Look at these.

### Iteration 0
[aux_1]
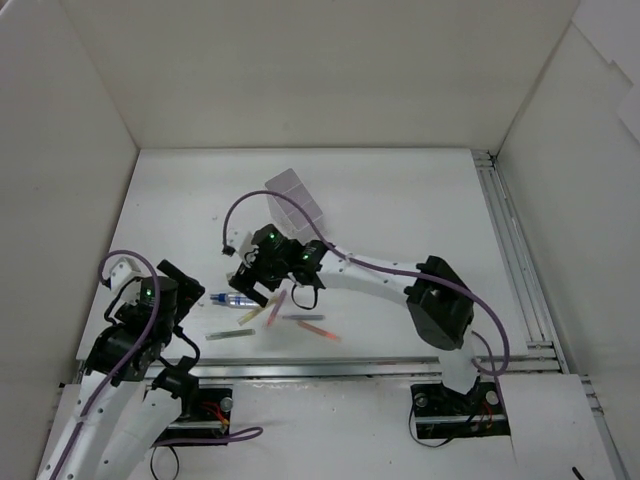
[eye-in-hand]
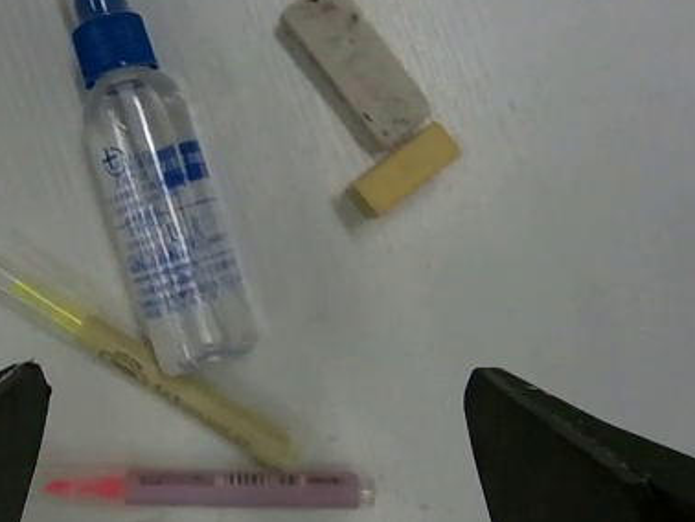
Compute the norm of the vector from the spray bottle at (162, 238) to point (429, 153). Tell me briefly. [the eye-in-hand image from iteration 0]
About 8.4 cm, straight-line.

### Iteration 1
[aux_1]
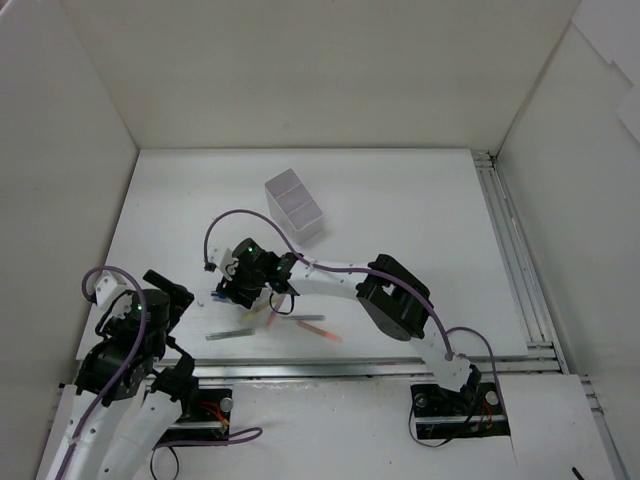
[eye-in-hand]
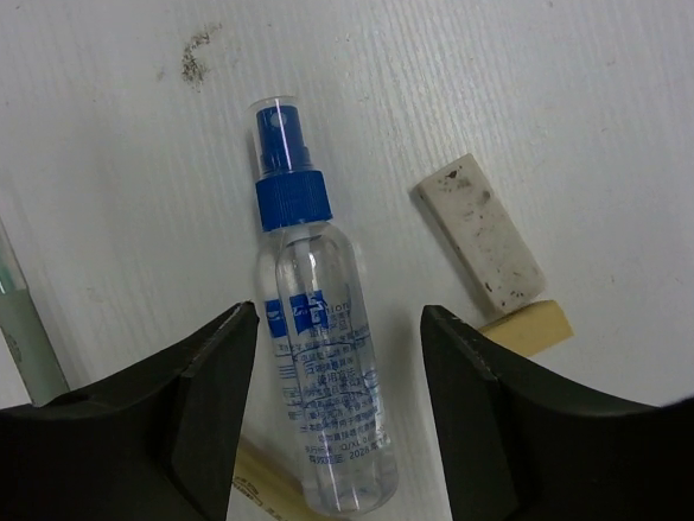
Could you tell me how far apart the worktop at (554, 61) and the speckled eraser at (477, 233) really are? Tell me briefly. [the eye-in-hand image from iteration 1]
About 7.0 cm, straight-line.
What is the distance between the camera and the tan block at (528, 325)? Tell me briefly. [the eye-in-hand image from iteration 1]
Looks like 15.4 cm.

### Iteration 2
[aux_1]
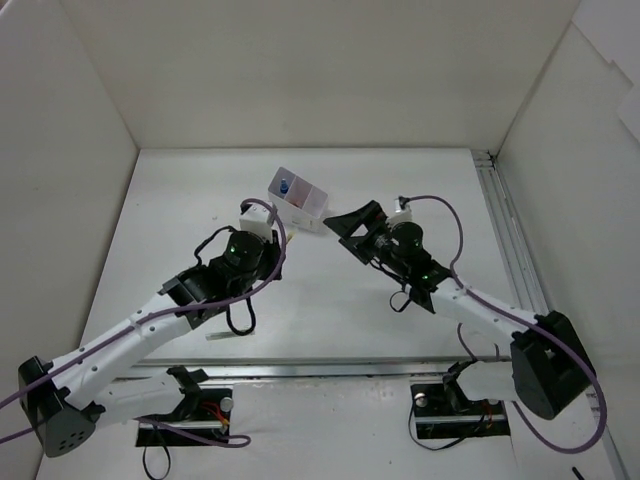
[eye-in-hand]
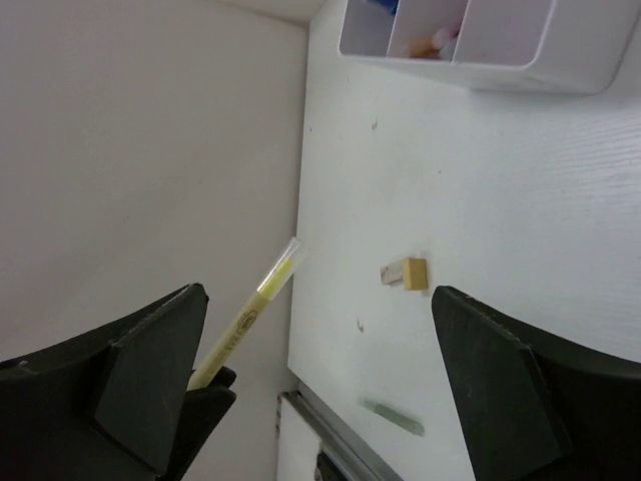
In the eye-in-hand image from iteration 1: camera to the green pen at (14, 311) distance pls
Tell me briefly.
15.9 cm, roughly.
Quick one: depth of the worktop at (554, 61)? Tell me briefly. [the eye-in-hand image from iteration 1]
I'd estimate 16.7 cm.
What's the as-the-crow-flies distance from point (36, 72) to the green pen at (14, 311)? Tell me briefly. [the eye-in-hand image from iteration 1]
I get 8.4 cm.
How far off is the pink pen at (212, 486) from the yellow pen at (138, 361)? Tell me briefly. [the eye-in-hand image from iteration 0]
Straight line: 4.7 cm.
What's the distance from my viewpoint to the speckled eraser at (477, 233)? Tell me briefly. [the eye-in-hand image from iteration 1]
15.8 cm from the camera.
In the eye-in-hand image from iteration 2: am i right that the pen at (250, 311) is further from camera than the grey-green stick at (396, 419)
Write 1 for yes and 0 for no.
0
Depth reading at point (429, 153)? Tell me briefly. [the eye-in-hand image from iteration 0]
Somewhere near 22.4 cm.
